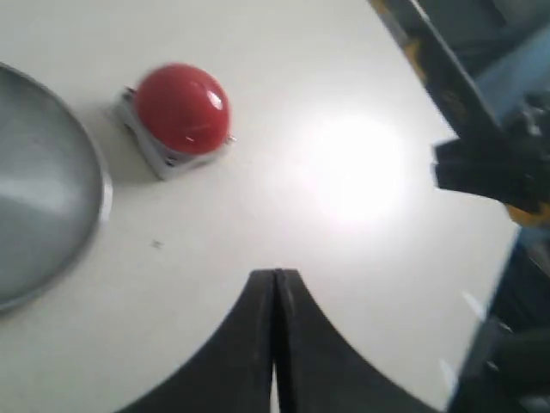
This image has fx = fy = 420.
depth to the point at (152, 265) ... 36.5 cm
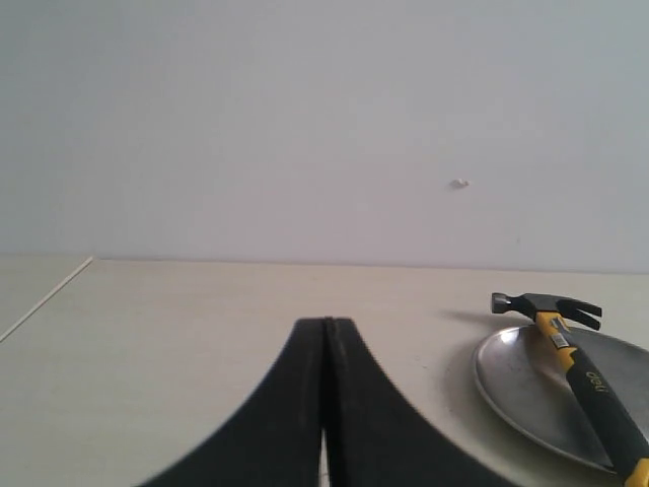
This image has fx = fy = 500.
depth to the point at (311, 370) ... 9.0 cm
